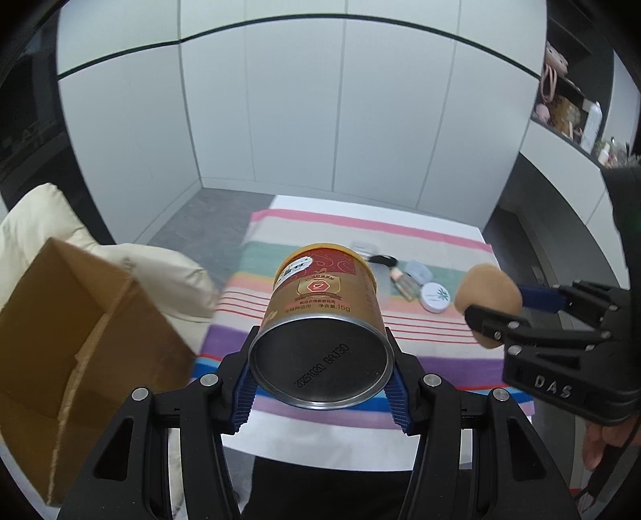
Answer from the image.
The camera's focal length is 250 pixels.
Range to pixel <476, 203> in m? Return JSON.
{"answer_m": 1.072}
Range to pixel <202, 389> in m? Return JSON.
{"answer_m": 0.070}
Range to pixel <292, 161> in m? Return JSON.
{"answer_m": 1.212}
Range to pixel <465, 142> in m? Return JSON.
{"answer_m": 0.872}
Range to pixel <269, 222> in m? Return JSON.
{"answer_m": 0.514}
